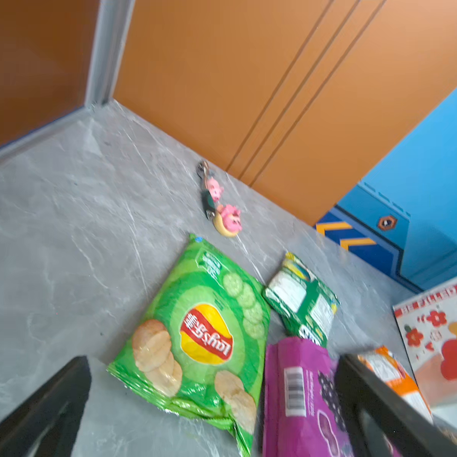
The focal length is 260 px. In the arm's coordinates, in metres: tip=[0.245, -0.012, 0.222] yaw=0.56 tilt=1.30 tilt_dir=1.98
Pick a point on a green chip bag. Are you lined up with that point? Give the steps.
Green chip bag: pixel (189, 360)
Where the gripper would land if lowered straight down: (92, 452)
Offset right in the image ≈ 0.080 m
Offset up in the image ≈ 0.079 m
Image right, in the arm's axes = (cos(yaw), sin(yaw)) = (cos(0.56), sin(0.56)) = (0.847, 0.531)
Image up, in the arm's axes = (-sin(yaw), cos(yaw)) = (-0.531, 0.847)
Move = offset right × image right + offset up × image up = 0.080 × (0.847, 0.531) + 0.079 × (-0.531, 0.847) = (0.026, 0.109) m
New position = tip + move = (0.245, -0.012) + (0.026, 0.109) = (0.271, 0.097) m
Length of the move = √(0.026² + 0.109²) = 0.112 m
Lined up (within 0.02 m)? 0.112 ≥ 0.02, so no
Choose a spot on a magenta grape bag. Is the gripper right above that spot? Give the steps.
Magenta grape bag: pixel (303, 419)
Where the gripper would land if lowered straight down: (92, 452)
Offset right in the image ≈ 0.193 m
Offset up in the image ≈ 0.026 m
Image right, in the arm's axes = (cos(yaw), sin(yaw)) = (cos(0.56), sin(0.56)) = (0.847, 0.531)
Image up, in the arm's axes = (-sin(yaw), cos(yaw)) = (-0.531, 0.847)
Move = offset right × image right + offset up × image up = 0.193 × (0.847, 0.531) + 0.026 × (-0.531, 0.847) = (0.150, 0.125) m
New position = tip + move = (0.245, -0.012) + (0.150, 0.125) = (0.395, 0.113) m
Length of the move = √(0.150² + 0.125²) = 0.195 m
Lined up (within 0.02 m)? 0.195 ≥ 0.02, so no
